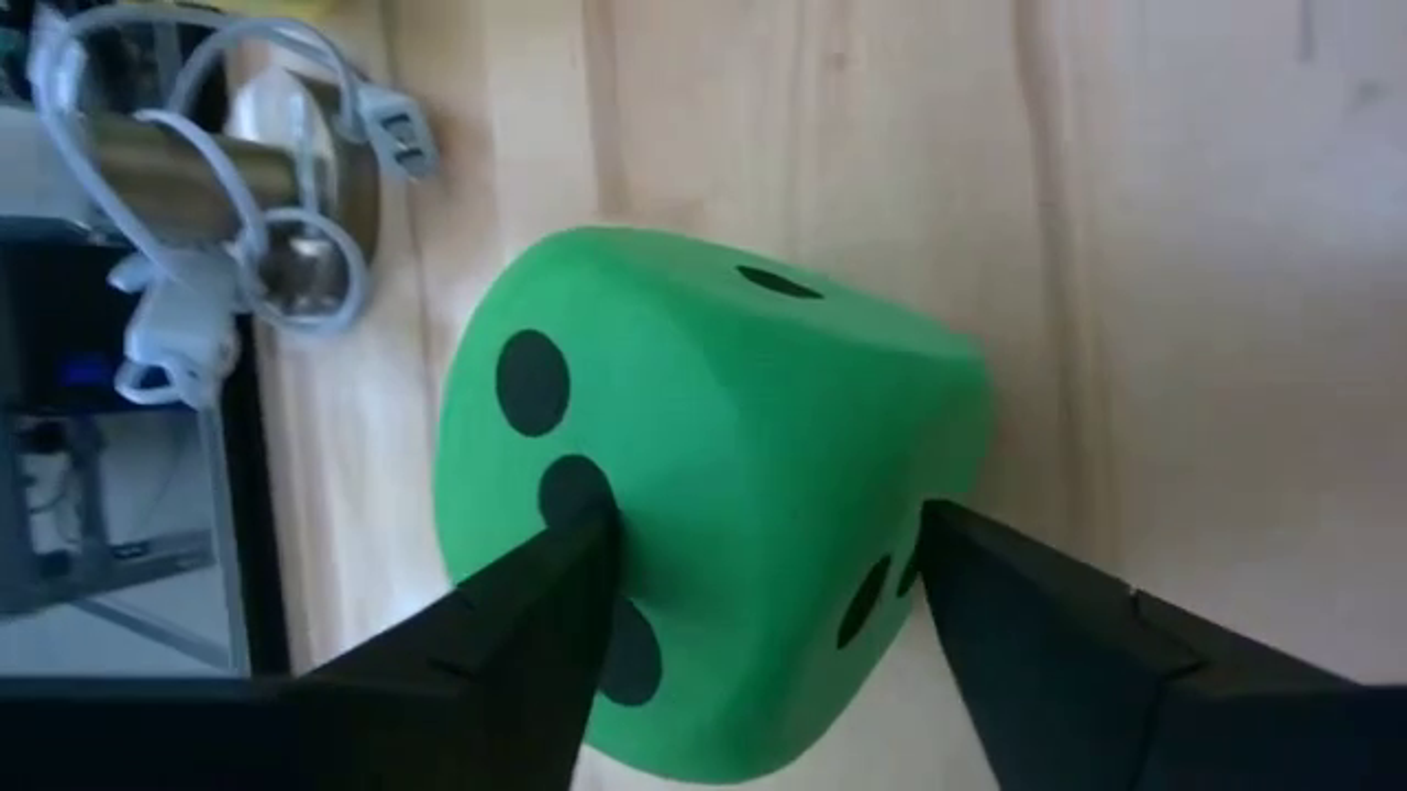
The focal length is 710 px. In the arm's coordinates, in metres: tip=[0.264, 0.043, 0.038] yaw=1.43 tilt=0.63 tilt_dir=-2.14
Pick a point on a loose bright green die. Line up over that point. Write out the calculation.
Loose bright green die: pixel (704, 473)
Where the gripper would land: (775, 526)
Offset right in the picture ≈ 0.004 m
Offset up in the picture ≈ 0.014 m
Picture right, in the arm's axes = (cos(yaw), sin(yaw)) = (cos(1.43), sin(1.43)) = (0.140, 0.990)
Picture up, in the arm's axes = (-sin(yaw), cos(yaw)) = (-0.990, 0.140)
Move = offset right * picture right + offset up * picture up = 0.004 * (0.140, 0.990) + 0.014 * (-0.990, 0.140) = (-0.013, 0.006) m
Goal = tip + move = (0.264, 0.043) + (-0.013, 0.006) = (0.251, 0.049) m
Distance to move = sqrt((-0.013)^2 + 0.006^2) = 0.014 m
Lined up already (within 0.02 m)? 0.014 < 0.02, so yes
